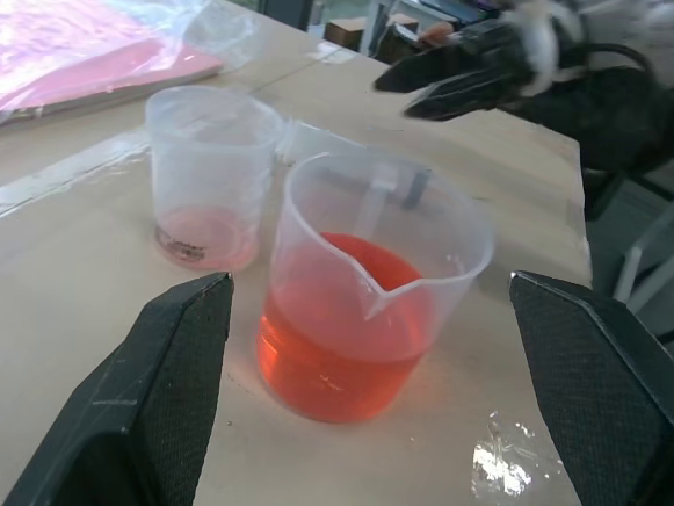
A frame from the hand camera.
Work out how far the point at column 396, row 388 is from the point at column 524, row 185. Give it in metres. 0.338 metres.
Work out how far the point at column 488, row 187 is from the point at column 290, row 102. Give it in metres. 0.226 metres.
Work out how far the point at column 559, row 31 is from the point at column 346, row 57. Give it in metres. 0.405 metres.
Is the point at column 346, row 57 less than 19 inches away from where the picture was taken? No.
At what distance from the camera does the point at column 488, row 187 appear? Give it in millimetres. 458 millimetres.
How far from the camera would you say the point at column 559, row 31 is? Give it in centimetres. 30.5 centimetres.
